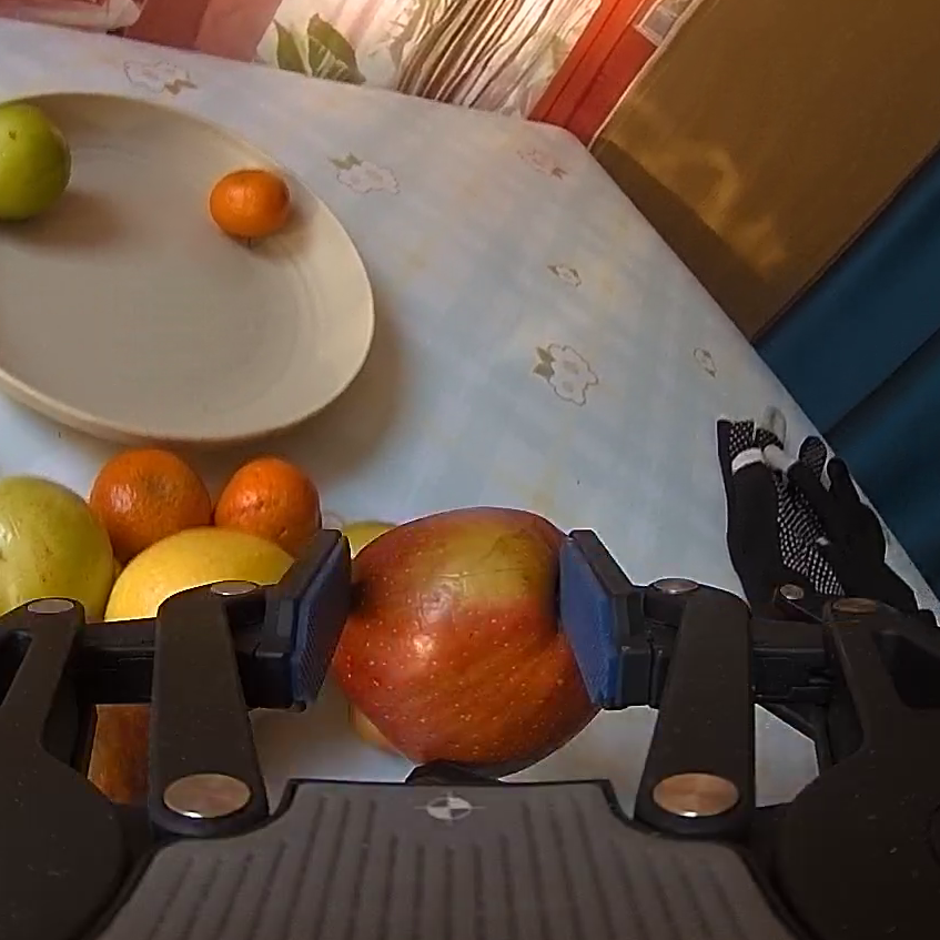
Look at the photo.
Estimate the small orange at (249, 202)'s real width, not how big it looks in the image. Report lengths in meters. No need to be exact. about 0.04 m
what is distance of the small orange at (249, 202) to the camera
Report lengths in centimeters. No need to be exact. about 35 cm
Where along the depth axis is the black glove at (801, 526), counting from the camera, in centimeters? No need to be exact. about 40 cm
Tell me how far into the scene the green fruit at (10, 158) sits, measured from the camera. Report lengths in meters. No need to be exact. about 0.27 m
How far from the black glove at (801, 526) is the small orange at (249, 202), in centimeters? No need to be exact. about 32 cm
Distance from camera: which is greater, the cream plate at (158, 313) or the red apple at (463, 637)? the cream plate
